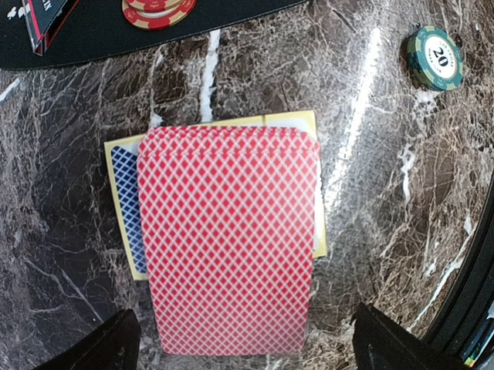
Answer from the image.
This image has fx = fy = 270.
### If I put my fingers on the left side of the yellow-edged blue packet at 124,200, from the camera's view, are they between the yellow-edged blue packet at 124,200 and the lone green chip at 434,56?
no

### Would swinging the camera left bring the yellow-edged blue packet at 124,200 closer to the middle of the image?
yes

